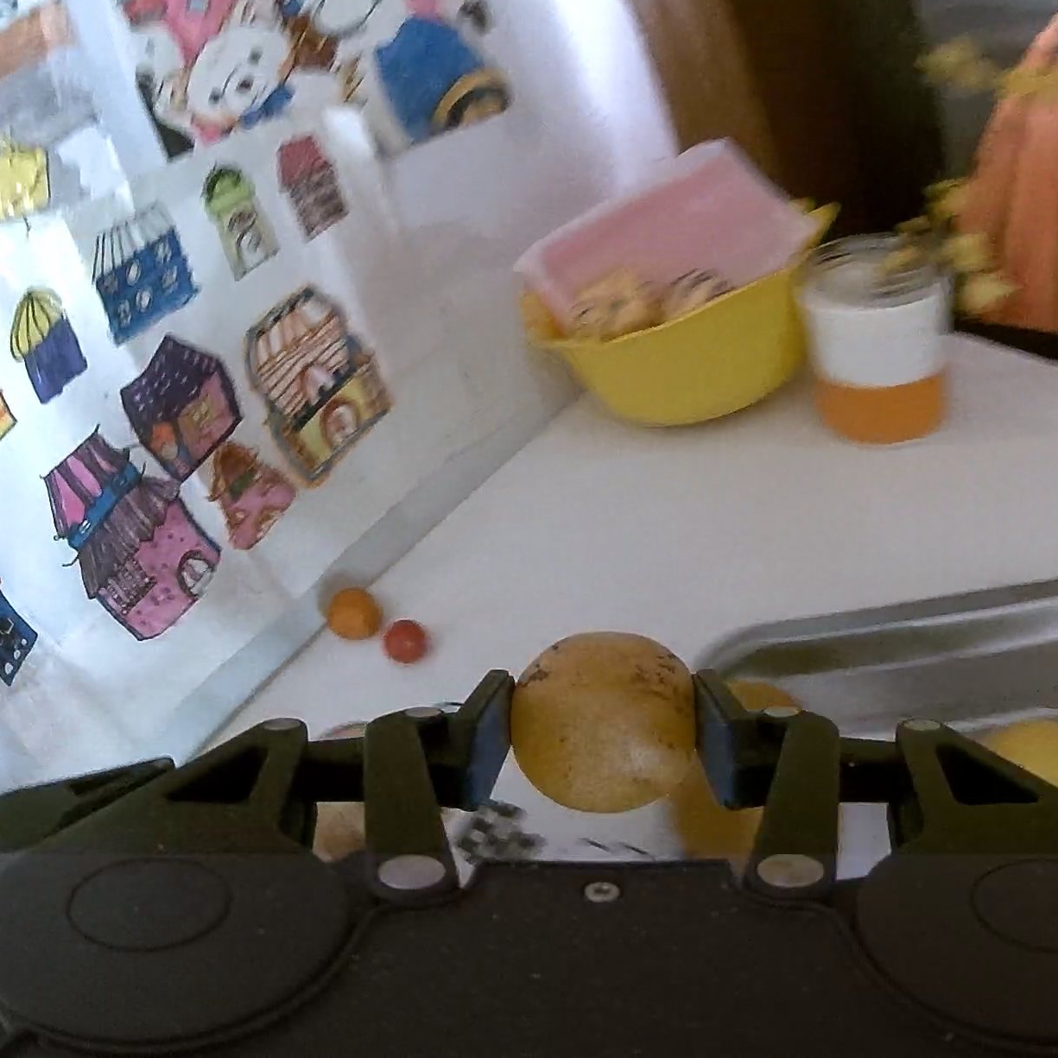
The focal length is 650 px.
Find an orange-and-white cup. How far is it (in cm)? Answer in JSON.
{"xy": [876, 319], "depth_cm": 29.9}
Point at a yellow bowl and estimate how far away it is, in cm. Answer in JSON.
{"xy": [703, 365], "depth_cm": 36.7}
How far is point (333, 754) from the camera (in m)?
0.09
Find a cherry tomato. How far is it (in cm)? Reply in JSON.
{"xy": [405, 638], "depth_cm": 33.5}
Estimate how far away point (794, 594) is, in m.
0.30
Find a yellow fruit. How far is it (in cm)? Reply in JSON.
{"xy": [602, 717], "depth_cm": 12.4}
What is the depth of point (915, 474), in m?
0.33
